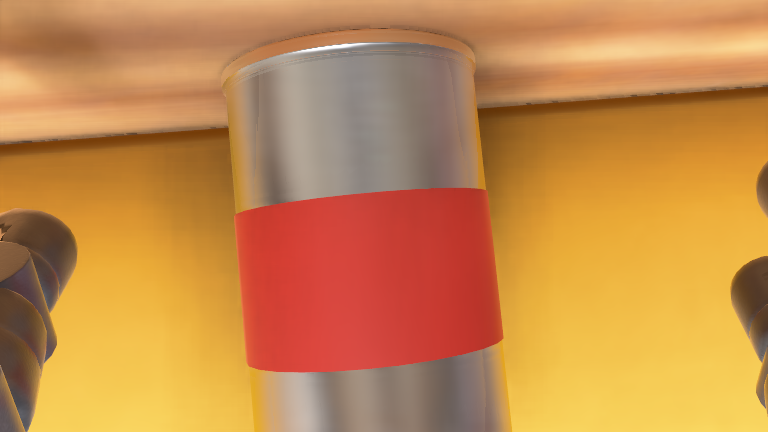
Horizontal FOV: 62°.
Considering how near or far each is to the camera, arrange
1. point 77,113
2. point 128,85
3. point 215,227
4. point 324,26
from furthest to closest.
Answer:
point 215,227 → point 77,113 → point 128,85 → point 324,26

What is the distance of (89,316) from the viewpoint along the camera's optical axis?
193 mm

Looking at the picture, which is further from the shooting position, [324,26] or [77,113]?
[77,113]

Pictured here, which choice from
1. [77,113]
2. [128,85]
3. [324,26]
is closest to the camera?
[324,26]

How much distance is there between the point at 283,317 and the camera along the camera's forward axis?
0.131 m

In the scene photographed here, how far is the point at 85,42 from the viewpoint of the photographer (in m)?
0.122

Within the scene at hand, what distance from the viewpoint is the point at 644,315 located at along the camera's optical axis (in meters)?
0.210

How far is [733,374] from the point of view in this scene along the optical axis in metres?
0.212

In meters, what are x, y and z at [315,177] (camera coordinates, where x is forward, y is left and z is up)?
(0.128, 0.014, 0.008)

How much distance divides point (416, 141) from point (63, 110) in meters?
0.098

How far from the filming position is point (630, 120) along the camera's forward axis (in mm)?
214

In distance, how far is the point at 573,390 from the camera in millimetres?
206

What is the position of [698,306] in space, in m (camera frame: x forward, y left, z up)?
(0.212, -0.103, -0.030)

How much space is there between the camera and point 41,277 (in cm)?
11.5

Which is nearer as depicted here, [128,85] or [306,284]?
[306,284]

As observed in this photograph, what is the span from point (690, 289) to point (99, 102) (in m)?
0.187

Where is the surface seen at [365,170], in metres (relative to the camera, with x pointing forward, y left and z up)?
(0.127, 0.004, 0.009)

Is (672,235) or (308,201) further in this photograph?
(672,235)

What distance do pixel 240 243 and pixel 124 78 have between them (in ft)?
0.151

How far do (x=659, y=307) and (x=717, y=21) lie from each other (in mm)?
99

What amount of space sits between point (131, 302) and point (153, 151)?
46 millimetres

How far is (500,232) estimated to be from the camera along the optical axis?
0.680 ft
